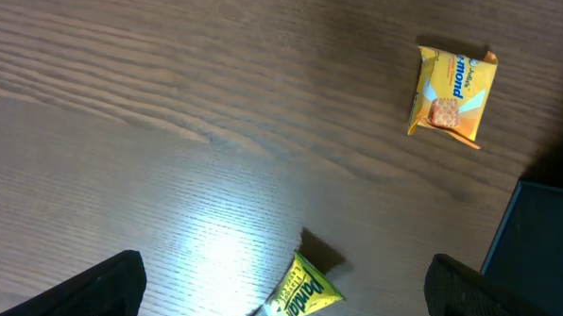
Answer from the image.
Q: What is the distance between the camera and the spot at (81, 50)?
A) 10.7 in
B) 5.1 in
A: A
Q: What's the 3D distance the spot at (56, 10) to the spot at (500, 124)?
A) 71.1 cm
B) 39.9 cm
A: B
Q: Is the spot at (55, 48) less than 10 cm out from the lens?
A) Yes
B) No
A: B
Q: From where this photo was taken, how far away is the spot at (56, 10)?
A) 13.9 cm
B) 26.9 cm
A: B
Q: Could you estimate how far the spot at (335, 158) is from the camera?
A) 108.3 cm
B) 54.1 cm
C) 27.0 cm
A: C
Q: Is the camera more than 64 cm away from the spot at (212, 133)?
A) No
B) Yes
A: A
